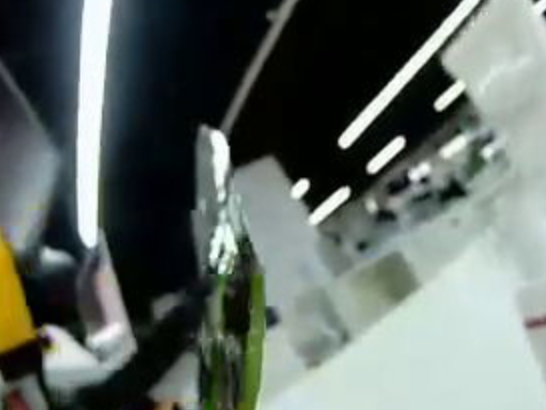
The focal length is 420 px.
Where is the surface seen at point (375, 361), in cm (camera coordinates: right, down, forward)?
(13.9, 20.0, 52.2)

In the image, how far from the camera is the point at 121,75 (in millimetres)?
2946

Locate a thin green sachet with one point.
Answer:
(231,333)

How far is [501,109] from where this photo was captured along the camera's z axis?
170 millimetres

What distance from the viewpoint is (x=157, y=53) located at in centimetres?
298.6

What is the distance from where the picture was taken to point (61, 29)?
2.25 meters

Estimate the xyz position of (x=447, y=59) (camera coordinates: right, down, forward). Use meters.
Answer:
(0.087, -0.072, 0.189)

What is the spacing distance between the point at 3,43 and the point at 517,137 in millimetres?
2708

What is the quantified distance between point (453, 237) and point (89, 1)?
2585mm

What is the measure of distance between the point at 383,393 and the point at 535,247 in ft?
1.07

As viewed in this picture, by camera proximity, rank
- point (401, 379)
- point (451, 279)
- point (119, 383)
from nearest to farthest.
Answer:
point (119, 383)
point (401, 379)
point (451, 279)

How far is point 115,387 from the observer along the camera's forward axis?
0.20 metres

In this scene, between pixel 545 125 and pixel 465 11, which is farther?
pixel 465 11

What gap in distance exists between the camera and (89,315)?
0.95 m

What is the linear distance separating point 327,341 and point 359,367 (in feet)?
10.19

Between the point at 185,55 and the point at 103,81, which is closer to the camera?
the point at 103,81

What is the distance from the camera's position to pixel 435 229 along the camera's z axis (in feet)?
9.12

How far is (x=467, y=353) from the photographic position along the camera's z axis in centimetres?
35.0
